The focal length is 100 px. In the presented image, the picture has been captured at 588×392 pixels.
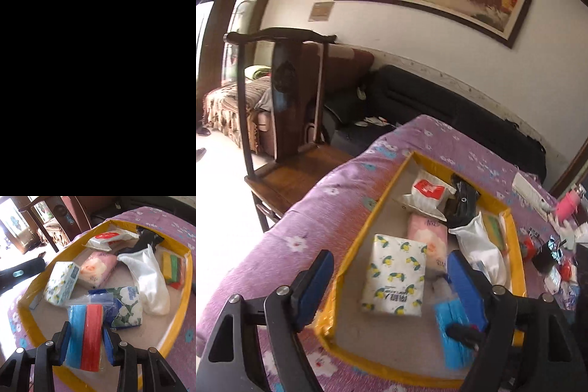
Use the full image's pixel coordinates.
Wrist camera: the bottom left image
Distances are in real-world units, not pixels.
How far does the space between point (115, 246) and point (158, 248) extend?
105 millimetres

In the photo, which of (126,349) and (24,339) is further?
(24,339)

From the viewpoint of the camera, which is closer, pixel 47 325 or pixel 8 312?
pixel 47 325

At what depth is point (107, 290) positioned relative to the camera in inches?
5.39

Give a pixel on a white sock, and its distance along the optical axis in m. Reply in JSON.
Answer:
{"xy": [149, 280], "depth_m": 0.132}

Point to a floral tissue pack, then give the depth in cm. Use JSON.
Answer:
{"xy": [126, 308], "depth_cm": 12.2}

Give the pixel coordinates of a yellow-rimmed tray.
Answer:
(185, 290)

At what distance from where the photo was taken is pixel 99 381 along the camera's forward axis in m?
0.100

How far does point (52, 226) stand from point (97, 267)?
64.38 inches

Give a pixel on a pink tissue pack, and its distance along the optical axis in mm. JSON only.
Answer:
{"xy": [97, 269], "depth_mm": 163}

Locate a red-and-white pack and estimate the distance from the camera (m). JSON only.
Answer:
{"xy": [108, 238], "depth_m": 0.175}

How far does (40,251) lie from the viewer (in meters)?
1.865

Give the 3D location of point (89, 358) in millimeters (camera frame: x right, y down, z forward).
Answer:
(-7, 69, 93)

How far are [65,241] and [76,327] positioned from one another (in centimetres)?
174.6

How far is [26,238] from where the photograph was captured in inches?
78.09

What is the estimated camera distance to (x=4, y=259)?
89.29 inches

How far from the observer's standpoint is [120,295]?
128 mm

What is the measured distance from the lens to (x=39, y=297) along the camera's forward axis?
179 millimetres

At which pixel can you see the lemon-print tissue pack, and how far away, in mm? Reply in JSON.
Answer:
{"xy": [61, 281], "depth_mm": 147}

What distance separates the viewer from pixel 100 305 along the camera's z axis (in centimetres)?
11.5

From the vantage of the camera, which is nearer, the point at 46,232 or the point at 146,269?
the point at 146,269

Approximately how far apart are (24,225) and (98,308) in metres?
3.065

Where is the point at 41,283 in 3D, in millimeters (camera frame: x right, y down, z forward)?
(-110, -22, 176)
